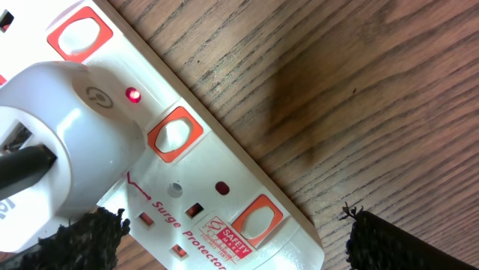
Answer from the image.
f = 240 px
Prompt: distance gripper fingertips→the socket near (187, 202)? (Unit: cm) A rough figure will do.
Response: 3 cm

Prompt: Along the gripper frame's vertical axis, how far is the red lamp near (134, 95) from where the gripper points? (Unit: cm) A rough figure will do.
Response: 4 cm up

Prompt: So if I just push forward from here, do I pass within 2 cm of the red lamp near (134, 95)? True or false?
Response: false

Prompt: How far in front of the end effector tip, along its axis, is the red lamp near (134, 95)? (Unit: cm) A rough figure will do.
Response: 3 cm

